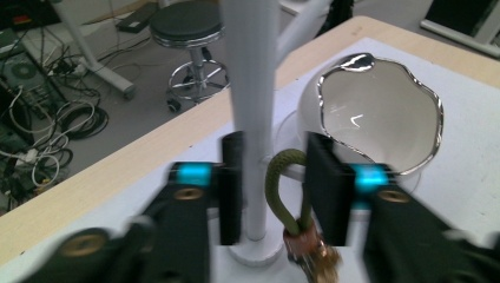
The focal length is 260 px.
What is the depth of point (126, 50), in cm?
172.7
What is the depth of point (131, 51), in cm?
171.8
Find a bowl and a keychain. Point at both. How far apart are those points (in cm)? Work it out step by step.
Bowl: pixel (367, 104), depth ≈ 28.2 cm
Keychain: pixel (313, 256), depth ≈ 14.4 cm
Gap in the image plane ≈ 14.2 cm
Depth gap = 28.2 - 14.4 = 13.8 cm
Distance = sqrt(gap in the image plane^2 + depth gap^2) = sqrt(14.2^2 + 13.8^2) = 19.8 cm
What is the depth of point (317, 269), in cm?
14.4
